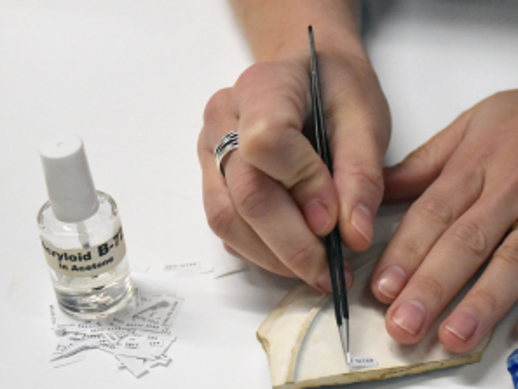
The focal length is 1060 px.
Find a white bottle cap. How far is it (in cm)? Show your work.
Location: (68, 178)
Opposite edges: (58, 138), (79, 220)
Apparent size = sqrt((79 - 58)^2 + (220 - 138)^2) = 85 px
True size: about 3.1 cm
Distance = focal length * true size / apparent size = 1060 * 3.1 / 85 = 38.7 cm
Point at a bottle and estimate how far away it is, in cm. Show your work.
Location: (81, 236)
Opposite edges: (58, 138), (100, 316)
Apparent size = sqrt((100 - 58)^2 + (316 - 138)^2) = 183 px
True size: about 7.2 cm
Distance = focal length * true size / apparent size = 1060 * 7.2 / 183 = 41.7 cm
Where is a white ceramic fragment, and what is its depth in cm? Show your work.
Location: (321, 344)
Opposite edges: (257, 335), (487, 342)
Apparent size = sqrt((487 - 257)^2 + (342 - 335)^2) = 230 px
True size: about 9.2 cm
Distance = focal length * true size / apparent size = 1060 * 9.2 / 230 = 42.4 cm
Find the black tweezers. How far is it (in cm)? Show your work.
Location: (333, 236)
Opposite edges: (309, 27), (347, 361)
Apparent size = sqrt((347 - 309)^2 + (361 - 27)^2) = 336 px
True size: about 13.6 cm
Distance = focal length * true size / apparent size = 1060 * 13.6 / 336 = 42.9 cm
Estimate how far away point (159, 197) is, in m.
0.499
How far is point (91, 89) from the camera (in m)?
0.562
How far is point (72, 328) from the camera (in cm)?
43.7
